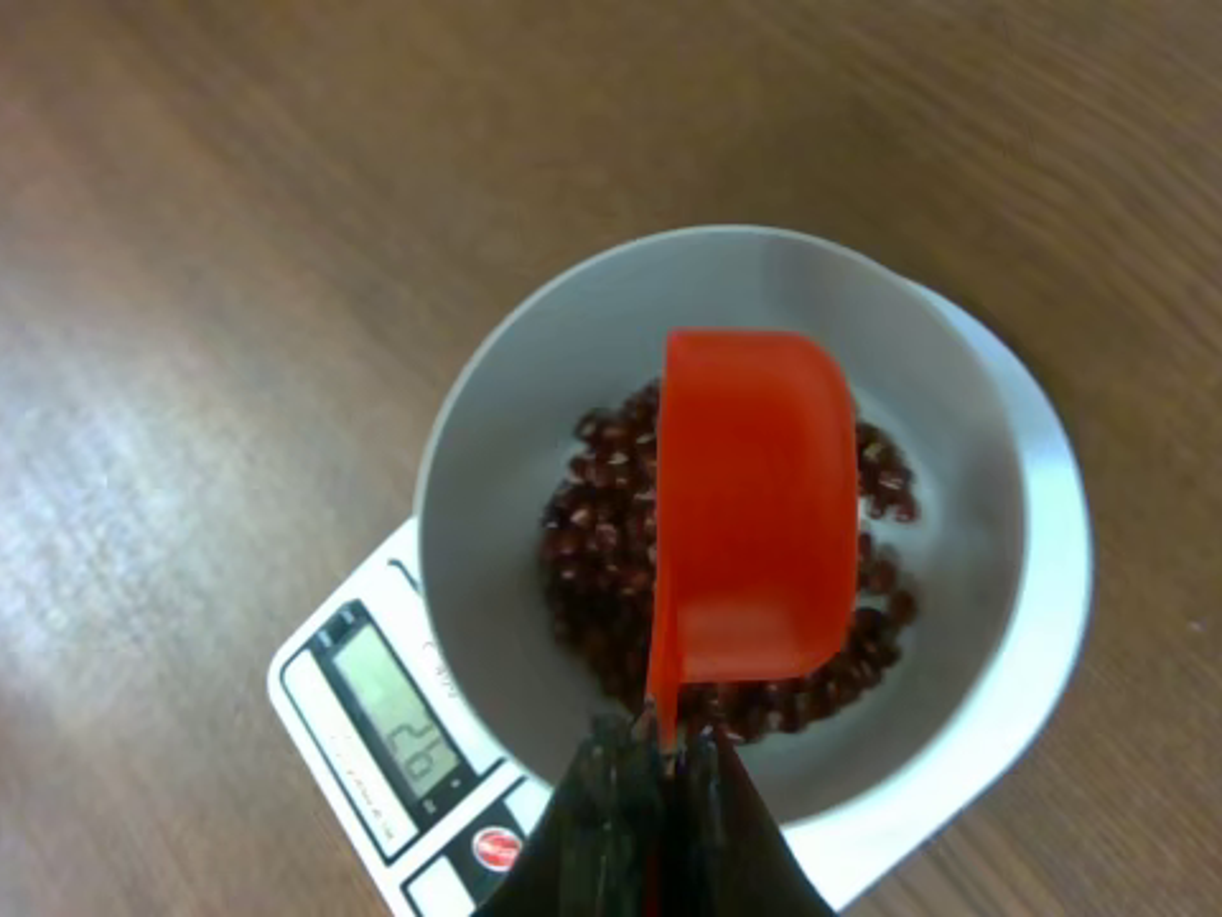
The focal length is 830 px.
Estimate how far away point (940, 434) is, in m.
0.178
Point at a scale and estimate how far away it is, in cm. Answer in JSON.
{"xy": [436, 803], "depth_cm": 22.8}
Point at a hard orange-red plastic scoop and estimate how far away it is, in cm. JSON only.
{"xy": [759, 459], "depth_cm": 10.8}
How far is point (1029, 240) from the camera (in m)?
0.247
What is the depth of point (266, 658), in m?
0.271
